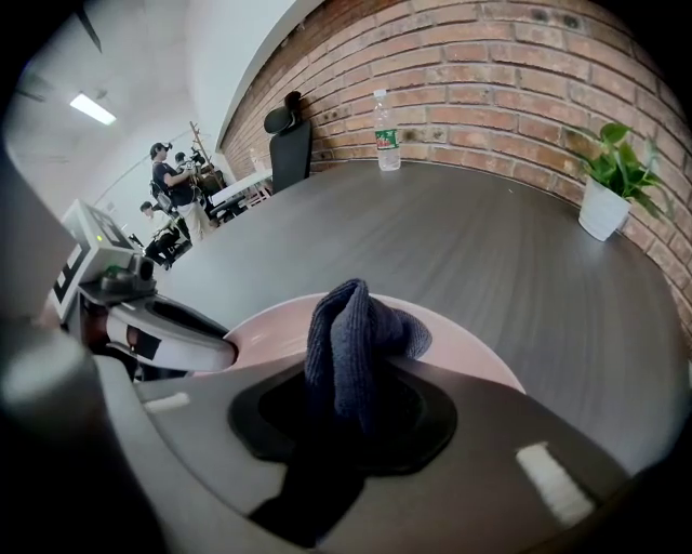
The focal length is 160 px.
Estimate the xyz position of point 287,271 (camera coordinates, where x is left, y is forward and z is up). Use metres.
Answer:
(0.083, 0.219, -0.002)

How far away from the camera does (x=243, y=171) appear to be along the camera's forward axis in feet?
6.775

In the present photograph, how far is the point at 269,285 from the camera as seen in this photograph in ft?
0.681

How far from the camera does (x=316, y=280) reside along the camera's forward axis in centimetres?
19.4

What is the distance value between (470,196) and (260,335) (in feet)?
1.309

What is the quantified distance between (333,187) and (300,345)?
41.4 cm

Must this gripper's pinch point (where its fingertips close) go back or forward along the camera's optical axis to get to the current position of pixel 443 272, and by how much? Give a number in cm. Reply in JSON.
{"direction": "forward", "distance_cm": 5.5}

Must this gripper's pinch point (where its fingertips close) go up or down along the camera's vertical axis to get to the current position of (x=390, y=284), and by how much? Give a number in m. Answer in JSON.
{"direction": "up", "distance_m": 0.038}

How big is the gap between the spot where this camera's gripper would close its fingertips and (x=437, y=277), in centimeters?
12.3

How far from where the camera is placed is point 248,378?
61 millimetres

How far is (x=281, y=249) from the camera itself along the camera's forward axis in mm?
261

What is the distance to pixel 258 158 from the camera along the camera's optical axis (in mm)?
1118

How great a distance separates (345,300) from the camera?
0.090m

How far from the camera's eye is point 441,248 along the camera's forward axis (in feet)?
0.611

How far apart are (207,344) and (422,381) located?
147 millimetres

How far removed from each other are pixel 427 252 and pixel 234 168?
11.953ft

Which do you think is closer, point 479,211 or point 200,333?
point 200,333

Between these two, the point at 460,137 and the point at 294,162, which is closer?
the point at 460,137

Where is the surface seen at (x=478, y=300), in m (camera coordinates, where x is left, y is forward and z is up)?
(-0.126, 0.131, -0.030)

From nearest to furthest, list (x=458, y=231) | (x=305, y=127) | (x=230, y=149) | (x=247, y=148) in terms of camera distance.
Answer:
(x=458, y=231) → (x=305, y=127) → (x=247, y=148) → (x=230, y=149)

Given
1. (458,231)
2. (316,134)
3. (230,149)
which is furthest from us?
(230,149)

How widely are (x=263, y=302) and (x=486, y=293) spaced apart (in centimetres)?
24.8

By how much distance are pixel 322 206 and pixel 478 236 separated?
29.9 cm

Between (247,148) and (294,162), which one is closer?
(294,162)

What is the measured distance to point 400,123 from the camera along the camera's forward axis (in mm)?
421

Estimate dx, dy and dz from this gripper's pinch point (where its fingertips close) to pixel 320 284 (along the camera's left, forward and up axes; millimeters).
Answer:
(24, 82, 36)

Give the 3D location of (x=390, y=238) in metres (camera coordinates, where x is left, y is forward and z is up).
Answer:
(-0.060, 0.218, 0.042)
